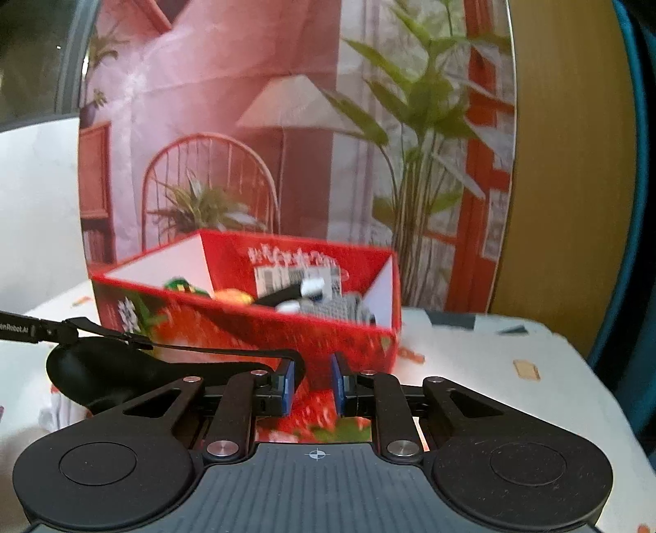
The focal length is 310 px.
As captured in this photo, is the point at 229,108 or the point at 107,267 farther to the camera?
the point at 107,267

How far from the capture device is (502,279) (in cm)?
61.6

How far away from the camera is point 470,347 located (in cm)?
43.0

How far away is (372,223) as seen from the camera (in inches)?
25.87

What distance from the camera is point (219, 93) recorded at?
2.000ft

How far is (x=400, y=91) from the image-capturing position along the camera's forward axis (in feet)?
1.760

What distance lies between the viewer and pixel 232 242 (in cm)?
46.8

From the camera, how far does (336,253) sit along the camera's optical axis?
434 millimetres

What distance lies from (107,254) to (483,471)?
108.8 centimetres

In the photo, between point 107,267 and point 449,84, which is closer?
point 449,84

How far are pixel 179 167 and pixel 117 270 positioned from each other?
501 millimetres

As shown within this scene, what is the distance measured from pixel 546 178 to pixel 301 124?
0.551 meters

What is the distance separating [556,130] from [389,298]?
56.8cm

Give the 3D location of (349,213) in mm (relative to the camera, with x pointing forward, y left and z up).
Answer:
(660, -75, 158)

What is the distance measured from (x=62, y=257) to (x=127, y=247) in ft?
1.480

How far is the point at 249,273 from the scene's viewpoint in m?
0.476

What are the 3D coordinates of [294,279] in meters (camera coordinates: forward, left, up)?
(0.461, 0.032, 0.009)

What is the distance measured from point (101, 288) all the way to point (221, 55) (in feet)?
2.118

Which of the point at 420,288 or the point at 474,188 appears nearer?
the point at 474,188

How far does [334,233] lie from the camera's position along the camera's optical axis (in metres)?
0.683

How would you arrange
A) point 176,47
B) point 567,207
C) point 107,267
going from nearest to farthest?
point 567,207 < point 176,47 < point 107,267

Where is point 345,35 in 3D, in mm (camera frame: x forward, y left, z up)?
(508, -65, 554)

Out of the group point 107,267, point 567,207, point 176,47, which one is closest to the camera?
point 567,207
